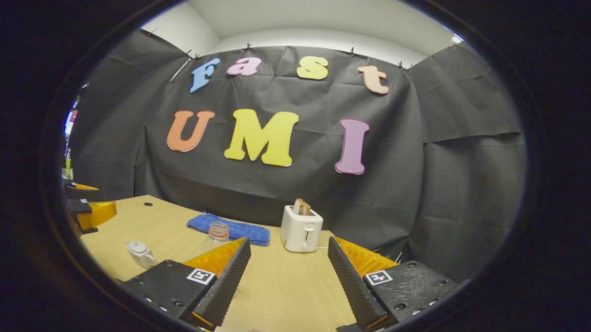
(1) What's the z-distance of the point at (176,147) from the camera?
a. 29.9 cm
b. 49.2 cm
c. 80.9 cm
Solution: c
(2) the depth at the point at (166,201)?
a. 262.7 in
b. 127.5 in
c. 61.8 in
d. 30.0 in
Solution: d
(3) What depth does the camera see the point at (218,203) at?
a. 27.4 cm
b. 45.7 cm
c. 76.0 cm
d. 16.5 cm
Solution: c
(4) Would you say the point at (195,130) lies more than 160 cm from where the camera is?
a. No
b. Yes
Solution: a
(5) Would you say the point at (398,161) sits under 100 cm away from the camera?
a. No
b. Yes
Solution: b
